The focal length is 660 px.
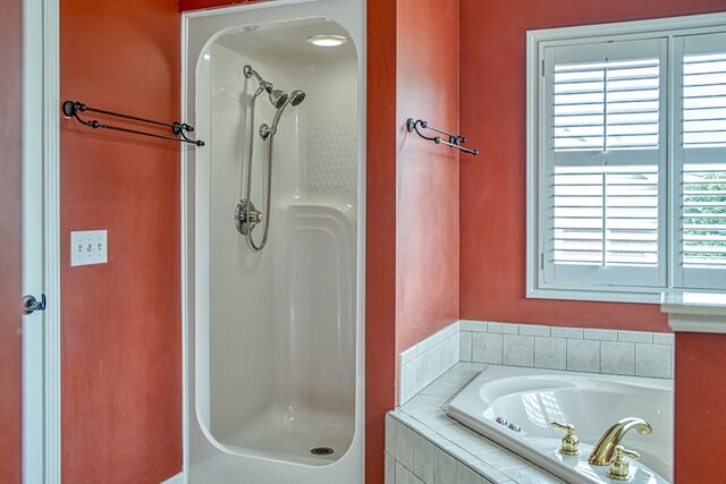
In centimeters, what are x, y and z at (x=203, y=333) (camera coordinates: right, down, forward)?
(-67, 38, 277)

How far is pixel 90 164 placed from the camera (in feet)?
7.33

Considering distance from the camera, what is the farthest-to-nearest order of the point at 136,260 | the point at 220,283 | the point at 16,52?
the point at 220,283 > the point at 136,260 > the point at 16,52

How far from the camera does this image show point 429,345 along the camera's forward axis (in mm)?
2781

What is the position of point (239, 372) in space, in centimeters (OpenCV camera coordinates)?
(-57, 61, 308)

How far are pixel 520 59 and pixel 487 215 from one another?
740mm

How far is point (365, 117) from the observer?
2.48 meters

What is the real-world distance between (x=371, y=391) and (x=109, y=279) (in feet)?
3.39

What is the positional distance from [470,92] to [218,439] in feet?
6.44

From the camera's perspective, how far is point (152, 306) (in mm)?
2570

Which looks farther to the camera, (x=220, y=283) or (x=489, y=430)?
(x=220, y=283)

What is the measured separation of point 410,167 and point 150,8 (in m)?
1.16

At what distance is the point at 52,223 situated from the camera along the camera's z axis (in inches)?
82.4

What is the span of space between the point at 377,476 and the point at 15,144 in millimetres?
1663

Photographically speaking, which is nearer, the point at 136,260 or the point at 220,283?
the point at 136,260

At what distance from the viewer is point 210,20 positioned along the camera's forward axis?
270 centimetres

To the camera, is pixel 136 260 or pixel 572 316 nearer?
pixel 136 260

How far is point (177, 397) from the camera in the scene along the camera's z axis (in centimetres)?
273

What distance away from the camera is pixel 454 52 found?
3129mm

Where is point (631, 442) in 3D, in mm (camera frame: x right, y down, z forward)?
(1060, 793, 2615)

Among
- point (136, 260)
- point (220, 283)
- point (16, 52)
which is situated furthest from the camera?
point (220, 283)

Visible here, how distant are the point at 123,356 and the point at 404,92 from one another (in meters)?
1.42

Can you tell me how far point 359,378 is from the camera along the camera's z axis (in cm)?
251
